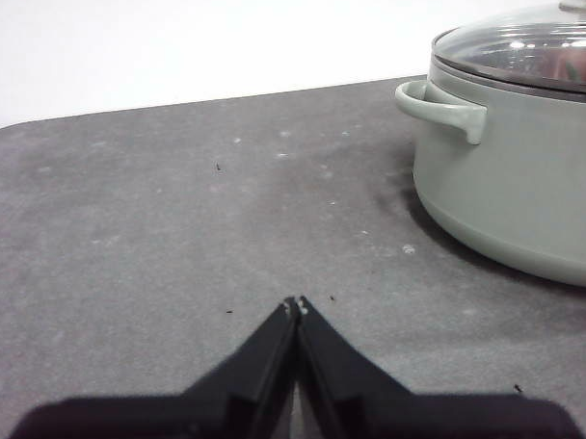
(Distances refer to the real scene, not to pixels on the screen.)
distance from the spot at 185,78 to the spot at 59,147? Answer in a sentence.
The actual distance between the spot at 185,78 and the spot at 59,147 is close to 23.3 centimeters.

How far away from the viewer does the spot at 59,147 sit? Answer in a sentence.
The distance from the camera to the spot at 59,147 is 59.3 centimeters.

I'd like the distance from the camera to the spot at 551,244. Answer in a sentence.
In this image, the depth of the spot at 551,244 is roughly 27.4 centimeters.

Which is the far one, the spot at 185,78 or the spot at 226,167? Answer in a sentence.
Measured from the camera, the farther of the spot at 185,78 and the spot at 226,167 is the spot at 185,78.

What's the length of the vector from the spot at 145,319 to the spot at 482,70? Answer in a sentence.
The 3D distance between the spot at 145,319 and the spot at 482,70 comes to 27.3 centimeters.

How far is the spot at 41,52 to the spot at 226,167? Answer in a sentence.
The distance separating the spot at 41,52 and the spot at 226,167 is roughly 38.1 centimeters.

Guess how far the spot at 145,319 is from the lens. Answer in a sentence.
The spot at 145,319 sits 30.2 centimeters from the camera.

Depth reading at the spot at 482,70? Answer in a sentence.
The spot at 482,70 is at a depth of 27.3 centimeters.

